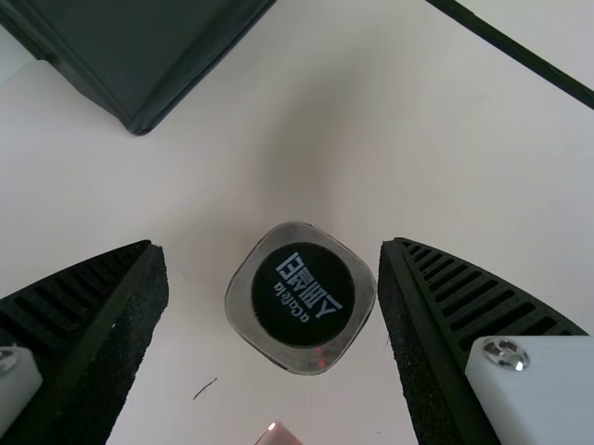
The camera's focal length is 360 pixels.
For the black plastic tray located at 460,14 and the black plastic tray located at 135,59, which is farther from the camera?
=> the black plastic tray located at 460,14
